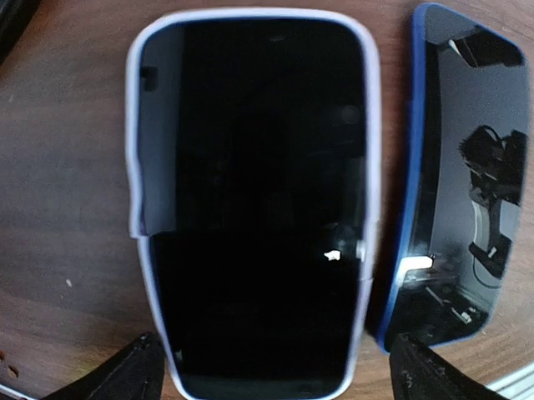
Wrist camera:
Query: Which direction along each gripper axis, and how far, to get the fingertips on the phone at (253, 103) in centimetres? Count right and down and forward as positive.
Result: [-0.8, -8.2, 2.1]
